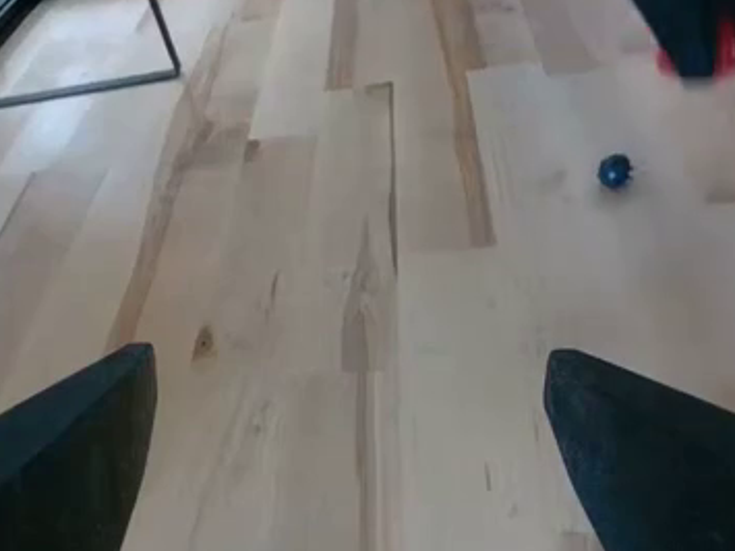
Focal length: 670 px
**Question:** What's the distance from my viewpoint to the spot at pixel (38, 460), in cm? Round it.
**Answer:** ~7 cm.

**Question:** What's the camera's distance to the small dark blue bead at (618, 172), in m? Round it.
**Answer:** ~0.30 m.

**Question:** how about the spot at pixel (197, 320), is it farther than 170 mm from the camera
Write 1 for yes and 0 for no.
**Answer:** 1

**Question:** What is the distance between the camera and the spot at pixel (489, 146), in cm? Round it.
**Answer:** ~34 cm.

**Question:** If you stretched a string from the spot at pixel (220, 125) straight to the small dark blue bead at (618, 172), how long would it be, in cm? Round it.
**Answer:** ~23 cm.

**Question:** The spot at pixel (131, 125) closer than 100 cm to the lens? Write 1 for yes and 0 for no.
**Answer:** 1

